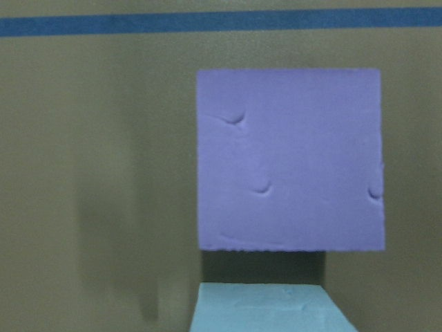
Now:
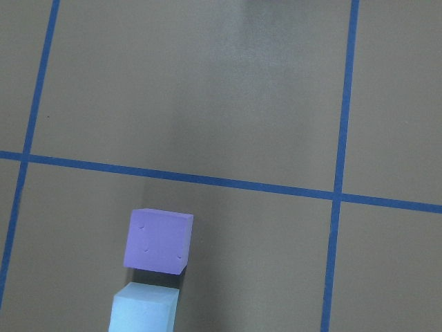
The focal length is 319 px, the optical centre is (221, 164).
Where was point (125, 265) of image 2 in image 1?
[203, 244]
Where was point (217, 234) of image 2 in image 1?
[391, 143]
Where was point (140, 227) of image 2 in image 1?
[233, 122]
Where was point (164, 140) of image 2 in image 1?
out of view
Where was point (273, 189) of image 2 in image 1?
out of view
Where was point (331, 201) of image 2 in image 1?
out of view
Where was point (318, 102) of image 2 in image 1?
out of view
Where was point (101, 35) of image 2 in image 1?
out of view
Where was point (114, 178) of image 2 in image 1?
[119, 47]
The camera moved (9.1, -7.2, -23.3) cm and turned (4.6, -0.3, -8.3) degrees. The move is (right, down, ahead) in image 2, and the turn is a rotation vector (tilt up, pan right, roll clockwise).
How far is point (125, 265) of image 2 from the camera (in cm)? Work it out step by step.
Same point in image 1: (203, 244)
Lens distortion: small
Without the rotation = (203, 244) rotated by (-4.6, 0.3, 8.3) degrees = (191, 268)
Shift in x = 191 - 125 = 66 px
Pixels from centre = 191 - 221 = -30 px
Depth = (focal length · move right - pixels from centre · move ahead) / shift = (319 · 9.1 - (-30) · (-23.3)) / 66 = (2902.9 - 699) / 66 = 2203.9 / 66 = 33.4 cm
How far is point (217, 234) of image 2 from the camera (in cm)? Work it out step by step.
Same point in image 1: (391, 143)
Lens distortion: small
Without the rotation = (391, 143) rotated by (-4.6, 0.3, 8.3) degrees = (393, 193)
Shift in x = 393 - 217 = 176 px
Pixels from centre = 393 - 221 = 172 px
Depth = (focal length · move right - pixels from centre · move ahead) / shift = (319 · 9.1 - 172 · (-23.3)) / 176 = (2902.9 - (-4007.6)) / 176 = 6910.5 / 176 = 39.3 cm
